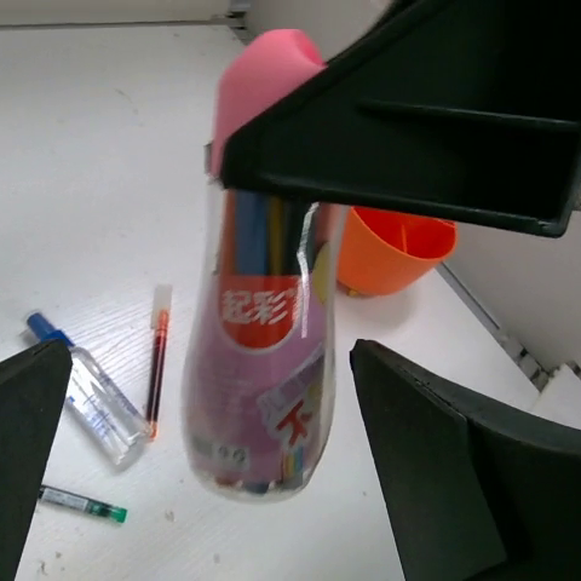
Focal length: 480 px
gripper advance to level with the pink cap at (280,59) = 4.2 cm
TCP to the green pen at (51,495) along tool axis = 1.4 cm
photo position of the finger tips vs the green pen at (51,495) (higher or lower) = higher
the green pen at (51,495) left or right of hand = left
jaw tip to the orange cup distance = 34.0 cm
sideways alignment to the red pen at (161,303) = left by 5.4 cm
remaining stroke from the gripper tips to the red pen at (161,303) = 18.6 cm
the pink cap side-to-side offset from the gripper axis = right by 1.9 cm
